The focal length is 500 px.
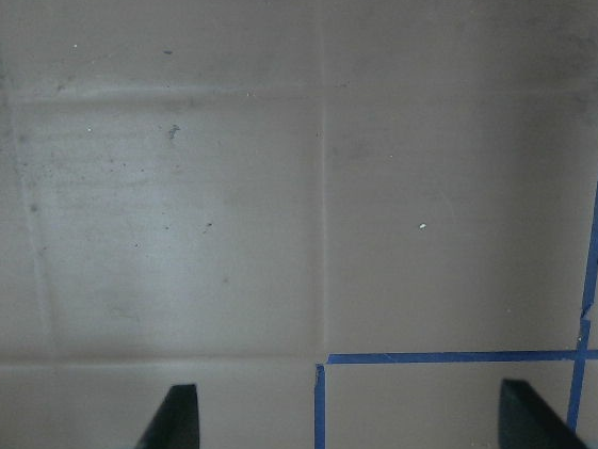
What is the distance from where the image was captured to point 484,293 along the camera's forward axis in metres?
0.431

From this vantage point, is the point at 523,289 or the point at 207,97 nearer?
the point at 207,97

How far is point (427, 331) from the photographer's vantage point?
0.442 m

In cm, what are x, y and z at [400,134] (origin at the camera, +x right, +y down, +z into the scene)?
(8.2, -7.3, 39.8)

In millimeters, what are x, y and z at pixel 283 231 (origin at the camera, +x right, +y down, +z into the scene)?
(-14, 6, 423)

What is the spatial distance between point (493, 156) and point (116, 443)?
1.424 ft

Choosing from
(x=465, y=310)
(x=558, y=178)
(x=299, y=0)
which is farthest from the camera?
(x=465, y=310)

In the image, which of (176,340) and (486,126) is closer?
(486,126)

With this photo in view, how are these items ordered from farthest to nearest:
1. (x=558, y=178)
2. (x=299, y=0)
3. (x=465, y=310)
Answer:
(x=465, y=310), (x=558, y=178), (x=299, y=0)

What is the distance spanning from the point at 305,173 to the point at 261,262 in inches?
3.42

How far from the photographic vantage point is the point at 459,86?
1.271 ft

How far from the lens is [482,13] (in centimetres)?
37.3

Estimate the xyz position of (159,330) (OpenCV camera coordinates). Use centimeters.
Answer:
(-12.5, 9.5, 45.0)

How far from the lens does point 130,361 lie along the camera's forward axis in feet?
1.506

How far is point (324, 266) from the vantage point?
0.429 m

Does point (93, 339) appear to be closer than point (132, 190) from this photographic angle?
No

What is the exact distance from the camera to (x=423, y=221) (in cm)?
41.6

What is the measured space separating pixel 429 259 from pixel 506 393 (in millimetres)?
291

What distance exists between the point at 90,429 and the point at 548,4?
1.783 ft

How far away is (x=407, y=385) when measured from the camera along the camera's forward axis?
17.98 inches

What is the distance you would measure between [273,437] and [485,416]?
20.0 centimetres

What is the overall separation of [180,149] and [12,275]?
0.625ft

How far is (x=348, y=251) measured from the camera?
42.5 centimetres
